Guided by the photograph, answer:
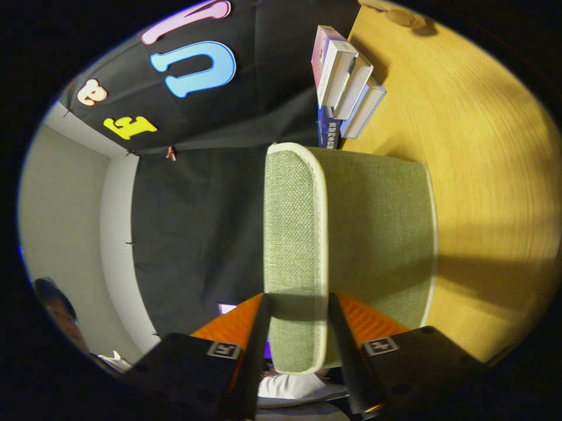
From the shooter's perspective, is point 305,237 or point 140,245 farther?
point 140,245

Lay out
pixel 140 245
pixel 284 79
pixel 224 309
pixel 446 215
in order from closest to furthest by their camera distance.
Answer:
pixel 446 215 → pixel 284 79 → pixel 224 309 → pixel 140 245

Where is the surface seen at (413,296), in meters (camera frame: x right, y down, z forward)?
(0.137, 0.104, 0.146)

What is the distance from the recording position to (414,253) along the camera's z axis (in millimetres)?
153

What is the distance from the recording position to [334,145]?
1.480ft

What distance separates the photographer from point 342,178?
147mm

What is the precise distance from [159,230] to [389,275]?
1.355 m

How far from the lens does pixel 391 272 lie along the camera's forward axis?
0.144 meters

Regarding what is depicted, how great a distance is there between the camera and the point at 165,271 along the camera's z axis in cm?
104.9

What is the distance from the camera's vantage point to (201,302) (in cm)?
99.7

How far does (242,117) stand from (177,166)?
0.657 metres

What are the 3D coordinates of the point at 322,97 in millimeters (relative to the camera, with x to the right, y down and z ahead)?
(67, -233, 283)

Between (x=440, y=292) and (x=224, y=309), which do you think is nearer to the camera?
(x=440, y=292)

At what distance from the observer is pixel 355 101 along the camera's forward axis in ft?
0.869

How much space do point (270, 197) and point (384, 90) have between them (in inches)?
11.34

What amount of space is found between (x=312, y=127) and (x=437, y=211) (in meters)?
0.888

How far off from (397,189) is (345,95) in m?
0.226

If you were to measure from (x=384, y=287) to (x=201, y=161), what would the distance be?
1299mm

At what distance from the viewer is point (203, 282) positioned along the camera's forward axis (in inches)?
40.32

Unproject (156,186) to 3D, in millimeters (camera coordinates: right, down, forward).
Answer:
(-939, -215, 1209)

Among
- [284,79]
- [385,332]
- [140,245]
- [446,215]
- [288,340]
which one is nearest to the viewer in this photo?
[385,332]

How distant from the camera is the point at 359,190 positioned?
148mm

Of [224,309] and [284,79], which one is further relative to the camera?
[224,309]
